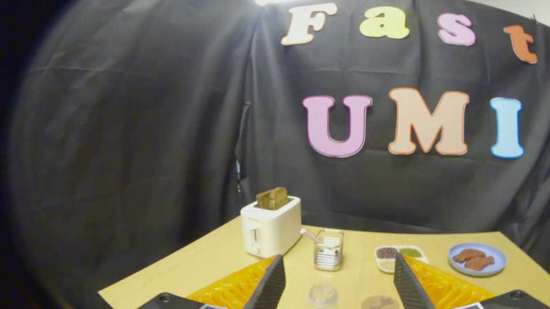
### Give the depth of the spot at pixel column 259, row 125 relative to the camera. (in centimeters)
I'd say 106.7 cm.

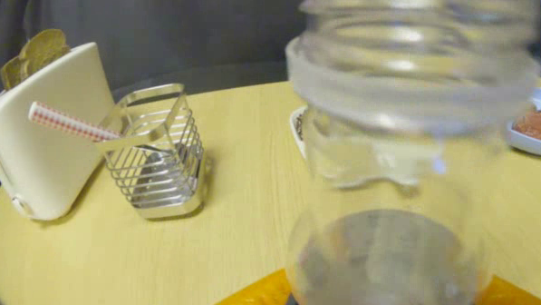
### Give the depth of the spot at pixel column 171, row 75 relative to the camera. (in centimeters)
I'd say 62.8 cm.

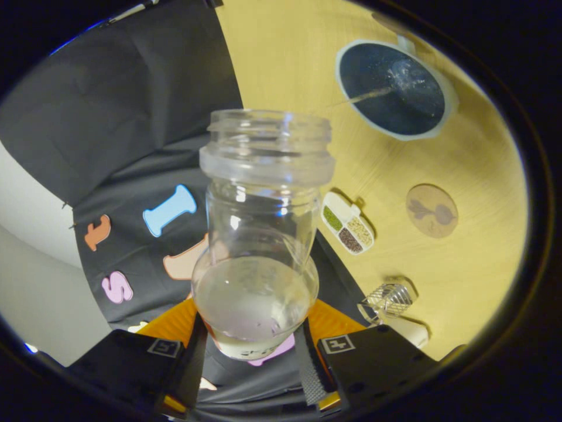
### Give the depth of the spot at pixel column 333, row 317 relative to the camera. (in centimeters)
I'd say 9.3 cm.

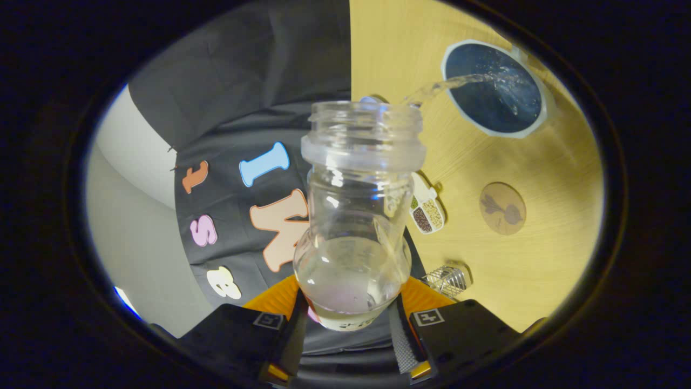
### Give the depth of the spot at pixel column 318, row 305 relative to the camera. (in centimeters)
I'd say 8.6 cm.

